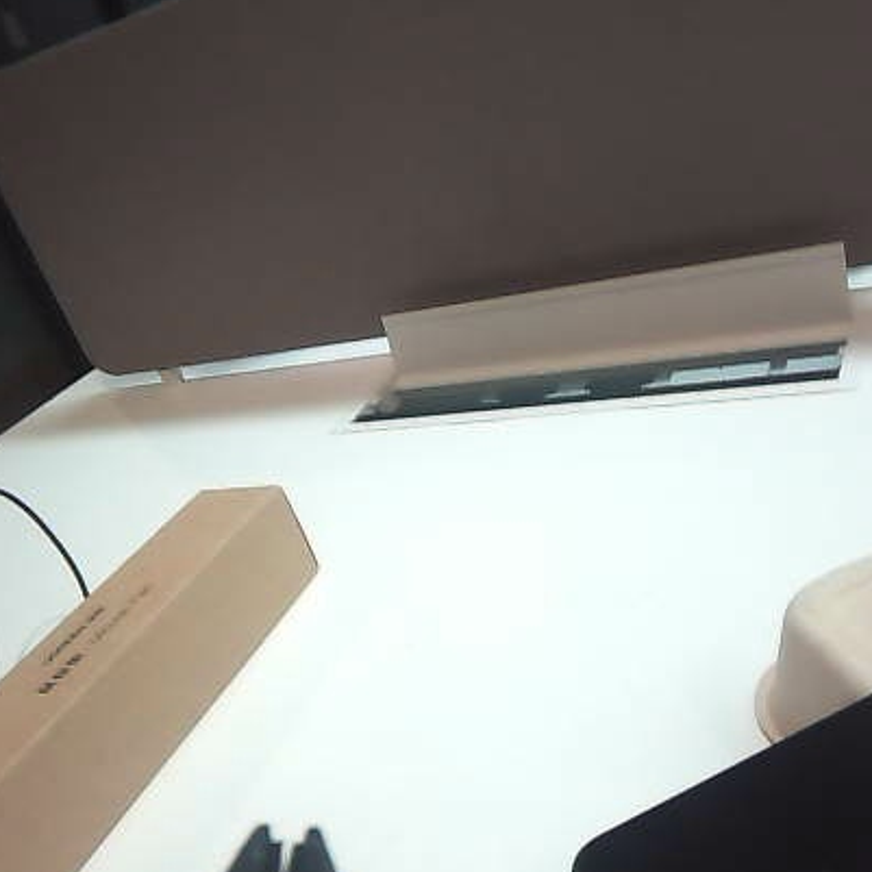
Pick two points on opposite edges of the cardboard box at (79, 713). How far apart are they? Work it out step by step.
True size ~ 9.0 cm
Endpoints: (25, 657), (146, 782)
Size in the image = sqrt((146 - 25)**2 + (782 - 657)**2) = 174 px
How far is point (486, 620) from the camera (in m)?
0.524
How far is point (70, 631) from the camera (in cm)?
52.5
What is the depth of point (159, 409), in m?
1.022
